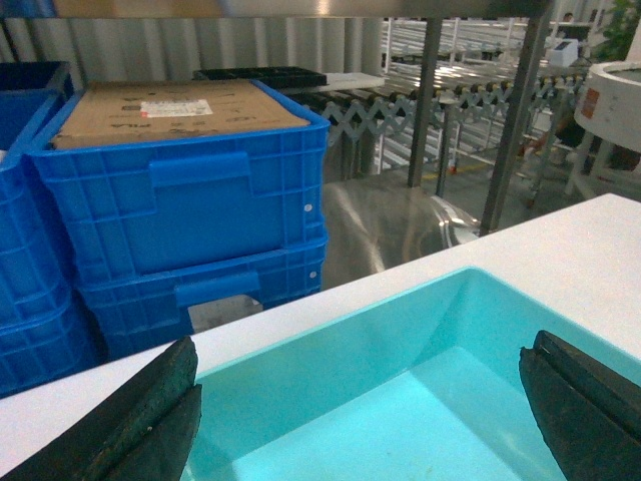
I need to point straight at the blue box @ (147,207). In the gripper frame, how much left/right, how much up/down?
209 mm left, 117 mm down
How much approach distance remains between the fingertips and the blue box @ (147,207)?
Approximately 338 mm
